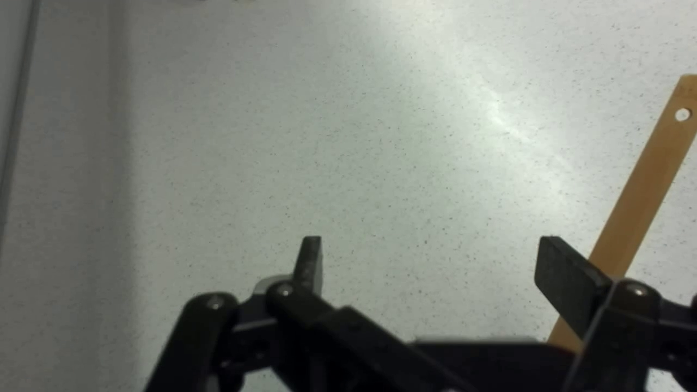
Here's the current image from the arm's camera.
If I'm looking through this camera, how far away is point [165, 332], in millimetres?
About 362 mm.
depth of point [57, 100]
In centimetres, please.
About 45.5 cm.
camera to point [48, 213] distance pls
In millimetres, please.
About 377 mm.
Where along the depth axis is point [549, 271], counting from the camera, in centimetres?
About 14.9 cm.
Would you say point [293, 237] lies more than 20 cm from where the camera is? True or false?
True.
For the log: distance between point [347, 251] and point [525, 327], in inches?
About 5.9 in.
